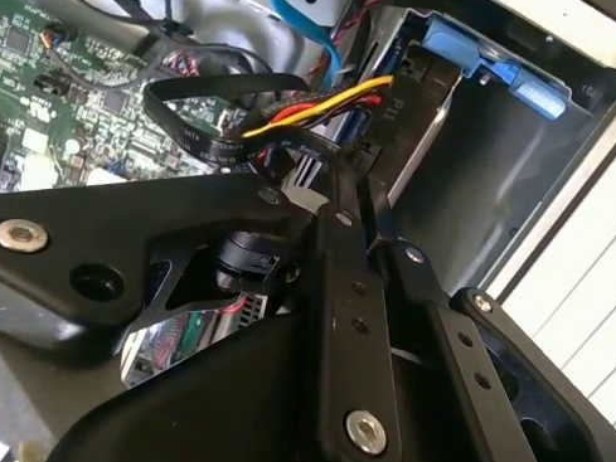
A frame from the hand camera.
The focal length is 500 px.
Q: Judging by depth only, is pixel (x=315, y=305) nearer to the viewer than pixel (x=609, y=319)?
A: yes
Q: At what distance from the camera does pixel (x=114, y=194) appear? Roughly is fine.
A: 9 centimeters
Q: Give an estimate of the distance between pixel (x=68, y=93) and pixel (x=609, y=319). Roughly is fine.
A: 41 centimeters
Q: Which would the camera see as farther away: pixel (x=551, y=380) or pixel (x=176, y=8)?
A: pixel (x=176, y=8)
